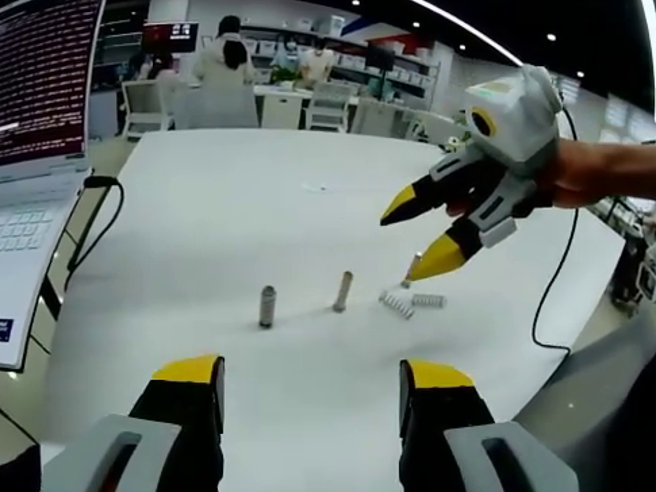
the ribbed pin at (267, 304) camera depth = 28.7 centimeters
the bare pin at (342, 291) camera depth = 33.4 centimeters
the loose springs at (395, 302) camera depth = 38.2 centimeters
the spot at (334, 454) camera depth = 20.3 centimeters
the spot at (491, 57) camera depth = 487.2 centimeters
the spot at (99, 357) camera depth = 21.5 centimeters
